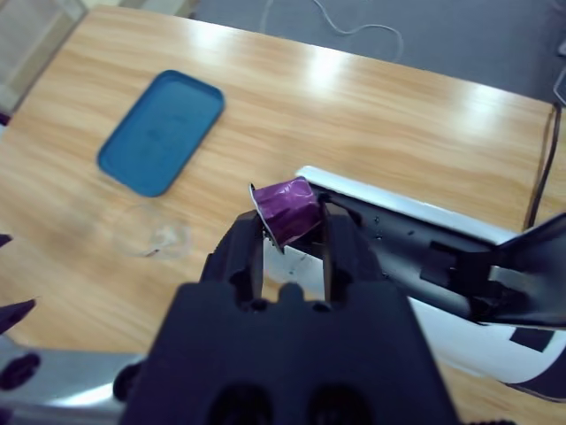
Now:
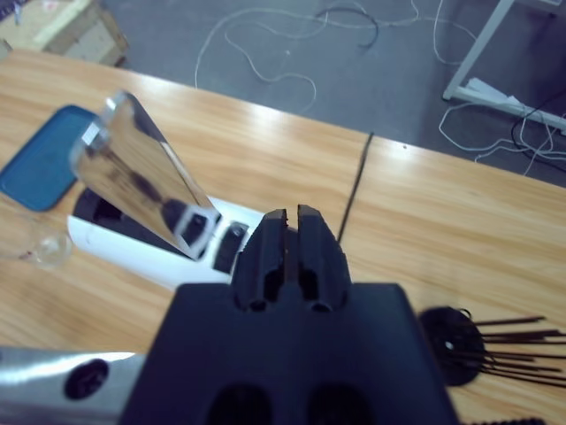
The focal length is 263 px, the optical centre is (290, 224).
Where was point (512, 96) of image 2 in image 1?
out of view
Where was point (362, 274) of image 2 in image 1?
hidden
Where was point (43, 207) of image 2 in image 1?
[155, 192]
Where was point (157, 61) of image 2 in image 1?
[221, 17]
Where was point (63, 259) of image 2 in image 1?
[184, 252]
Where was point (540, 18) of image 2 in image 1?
out of view
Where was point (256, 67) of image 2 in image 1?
[330, 18]
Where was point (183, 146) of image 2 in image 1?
[305, 120]
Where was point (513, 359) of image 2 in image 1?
out of view
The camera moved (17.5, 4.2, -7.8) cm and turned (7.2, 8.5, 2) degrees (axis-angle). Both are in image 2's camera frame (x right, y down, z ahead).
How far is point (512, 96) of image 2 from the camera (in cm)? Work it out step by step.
In image 1: out of view, so can't triangulate
Depth by eye ≈ 149.4 cm
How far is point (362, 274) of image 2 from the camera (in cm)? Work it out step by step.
In image 1: hidden, so can't triangulate
Depth by eye ≈ 44.7 cm
